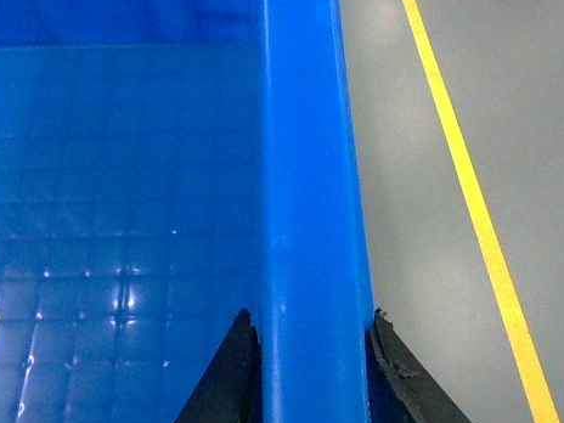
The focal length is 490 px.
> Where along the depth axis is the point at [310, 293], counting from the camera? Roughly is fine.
about 0.08 m
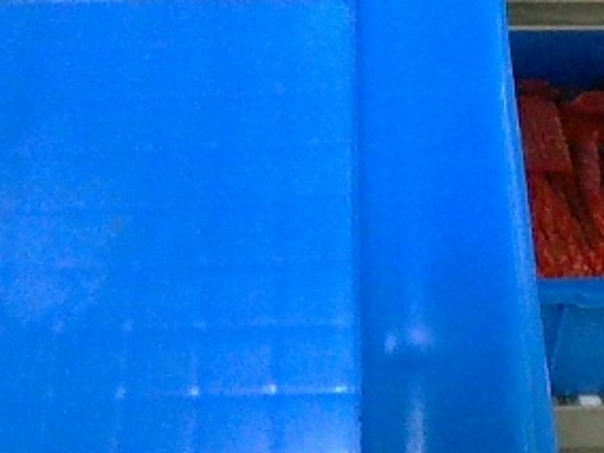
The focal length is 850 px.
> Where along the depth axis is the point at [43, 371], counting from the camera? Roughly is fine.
about 0.25 m
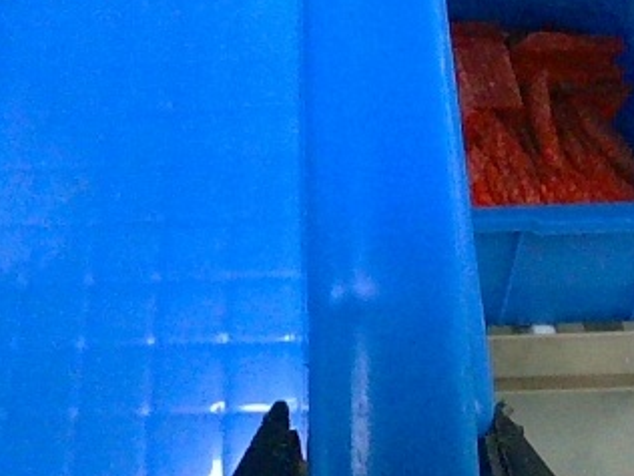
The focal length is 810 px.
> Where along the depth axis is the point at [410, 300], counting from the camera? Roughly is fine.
about 0.08 m
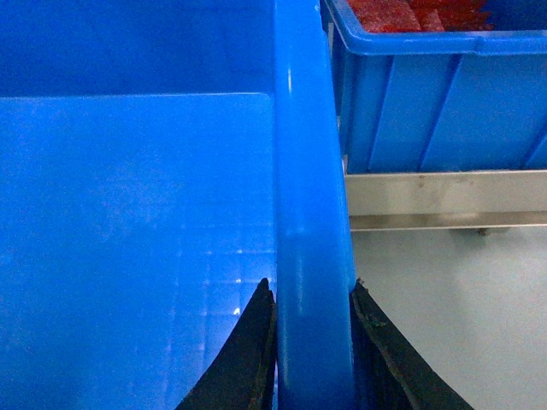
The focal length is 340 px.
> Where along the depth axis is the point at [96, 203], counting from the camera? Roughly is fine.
about 0.26 m
